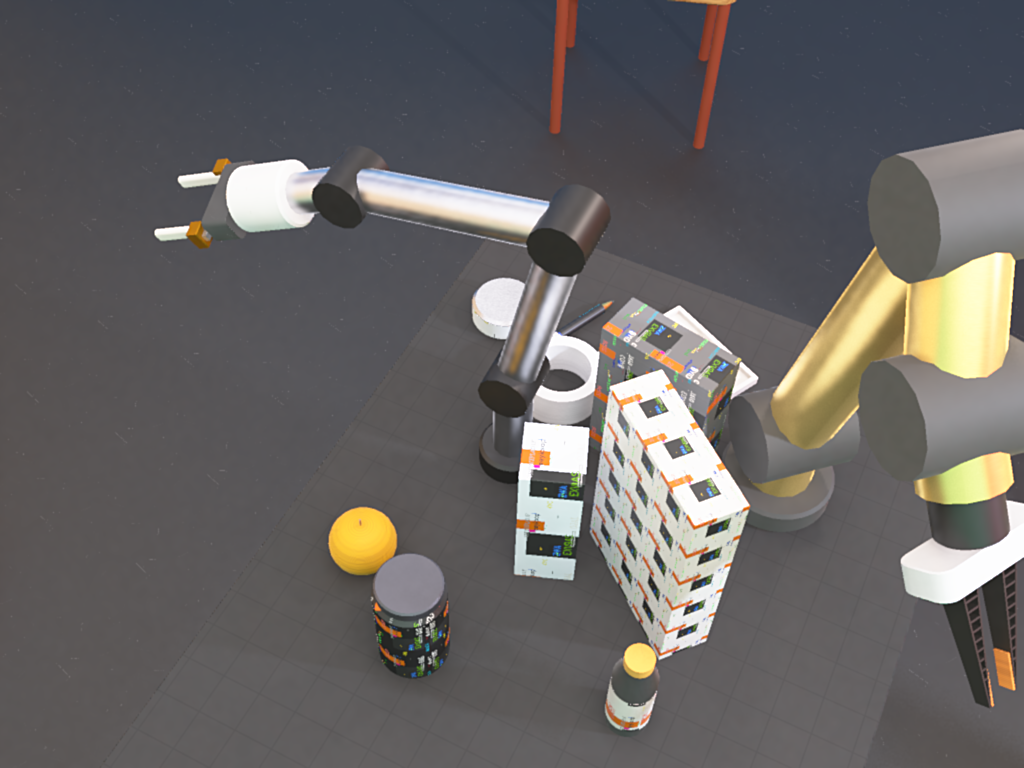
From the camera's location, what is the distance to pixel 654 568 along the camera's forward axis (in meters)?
1.216

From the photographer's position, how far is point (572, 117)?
125.76 inches

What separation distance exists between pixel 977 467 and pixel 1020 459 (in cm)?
172.4

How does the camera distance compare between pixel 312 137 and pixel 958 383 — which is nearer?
pixel 958 383

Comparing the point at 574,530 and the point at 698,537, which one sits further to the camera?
the point at 574,530

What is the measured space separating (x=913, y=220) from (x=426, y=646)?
633mm

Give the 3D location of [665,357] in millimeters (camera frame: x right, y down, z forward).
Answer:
(164, -28, 1274)

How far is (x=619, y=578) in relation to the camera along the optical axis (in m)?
1.336

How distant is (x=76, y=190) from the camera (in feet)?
9.760

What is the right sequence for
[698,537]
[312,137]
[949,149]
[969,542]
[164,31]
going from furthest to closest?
1. [164,31]
2. [312,137]
3. [698,537]
4. [969,542]
5. [949,149]

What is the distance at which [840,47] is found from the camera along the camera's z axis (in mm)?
3415

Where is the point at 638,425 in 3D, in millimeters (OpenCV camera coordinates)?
(122, 40, 1147)

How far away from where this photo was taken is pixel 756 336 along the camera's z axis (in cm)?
158.5

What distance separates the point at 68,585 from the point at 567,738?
1392mm

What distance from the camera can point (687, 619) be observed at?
1.238 meters

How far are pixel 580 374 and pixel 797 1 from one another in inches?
95.85

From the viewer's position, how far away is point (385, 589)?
117.8 centimetres
